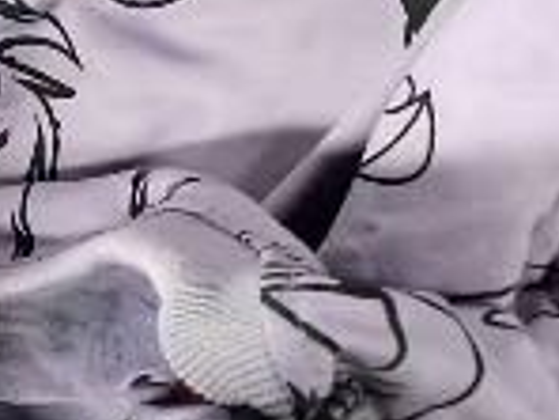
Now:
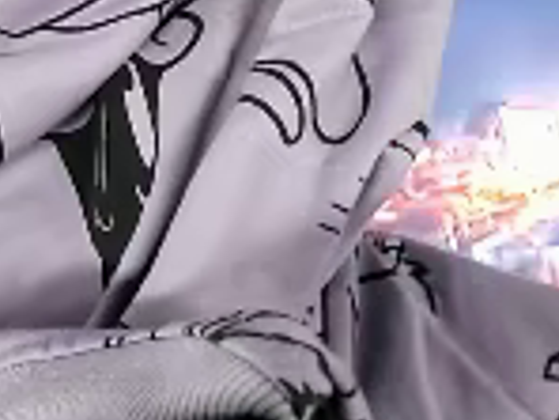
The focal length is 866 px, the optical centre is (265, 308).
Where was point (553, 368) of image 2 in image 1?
out of view
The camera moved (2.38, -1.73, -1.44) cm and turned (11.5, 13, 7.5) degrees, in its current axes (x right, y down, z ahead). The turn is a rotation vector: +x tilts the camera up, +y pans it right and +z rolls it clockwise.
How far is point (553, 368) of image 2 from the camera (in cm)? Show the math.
Same point in image 1: out of view, so can't triangulate
Estimated depth ~ 27.4 cm
